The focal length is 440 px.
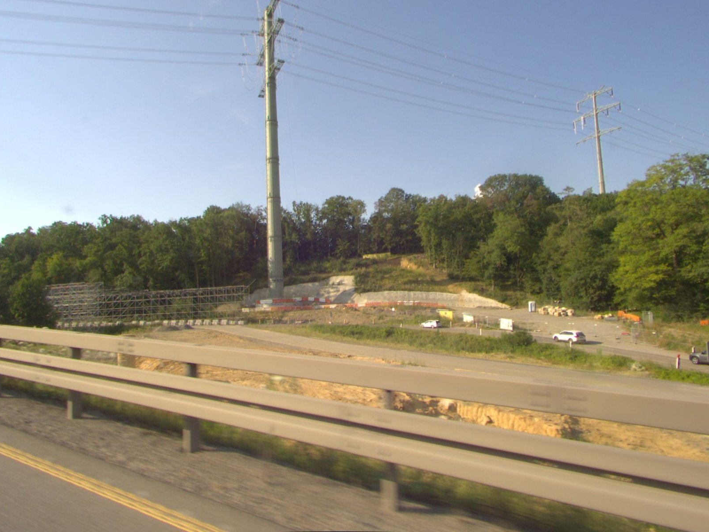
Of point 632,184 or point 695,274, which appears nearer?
point 695,274

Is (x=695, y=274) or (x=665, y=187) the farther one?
(x=665, y=187)

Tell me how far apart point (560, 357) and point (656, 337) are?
1534cm

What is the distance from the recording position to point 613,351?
54.3 m

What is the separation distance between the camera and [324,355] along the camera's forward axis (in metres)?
51.5

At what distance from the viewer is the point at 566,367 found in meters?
44.7

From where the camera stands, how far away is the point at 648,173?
70.3 m

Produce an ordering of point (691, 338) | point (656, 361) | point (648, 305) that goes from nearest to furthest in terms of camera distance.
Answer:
point (656, 361) → point (691, 338) → point (648, 305)

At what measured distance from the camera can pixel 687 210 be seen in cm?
6334

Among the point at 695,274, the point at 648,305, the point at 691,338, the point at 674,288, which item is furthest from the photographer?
the point at 648,305

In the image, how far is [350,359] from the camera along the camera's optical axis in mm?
47909

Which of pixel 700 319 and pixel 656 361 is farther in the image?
pixel 700 319

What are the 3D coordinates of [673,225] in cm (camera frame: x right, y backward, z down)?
(4753, -6724, -578)

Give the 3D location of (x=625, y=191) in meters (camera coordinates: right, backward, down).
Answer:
(41.94, -69.83, -11.14)

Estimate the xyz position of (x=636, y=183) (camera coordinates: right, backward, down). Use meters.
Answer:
(42.82, -68.45, -12.03)

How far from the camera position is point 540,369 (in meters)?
42.8

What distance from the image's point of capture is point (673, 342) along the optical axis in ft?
181

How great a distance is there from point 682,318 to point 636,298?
8.00m

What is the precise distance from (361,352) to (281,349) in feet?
34.8

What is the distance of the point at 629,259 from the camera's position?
73.1m

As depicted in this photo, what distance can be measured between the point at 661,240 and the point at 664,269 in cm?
1058

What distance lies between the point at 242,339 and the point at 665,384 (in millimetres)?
53066

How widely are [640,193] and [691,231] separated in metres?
9.89
